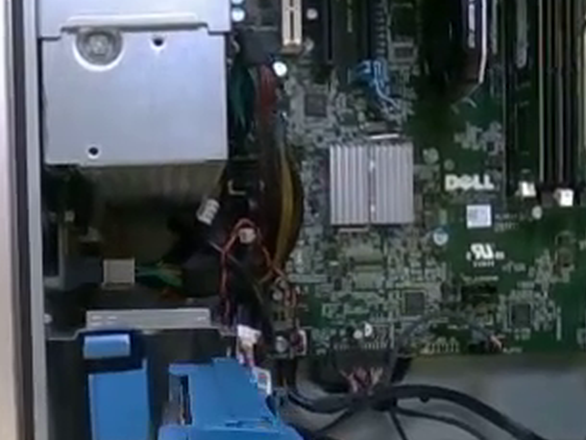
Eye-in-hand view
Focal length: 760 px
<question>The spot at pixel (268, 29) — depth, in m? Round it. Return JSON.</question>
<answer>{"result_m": 0.42}</answer>
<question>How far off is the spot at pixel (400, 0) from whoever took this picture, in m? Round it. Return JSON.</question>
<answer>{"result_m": 0.43}</answer>
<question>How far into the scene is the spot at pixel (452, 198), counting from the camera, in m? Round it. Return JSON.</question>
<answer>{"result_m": 0.43}</answer>
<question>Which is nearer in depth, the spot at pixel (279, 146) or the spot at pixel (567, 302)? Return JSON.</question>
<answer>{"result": "spot at pixel (279, 146)"}</answer>
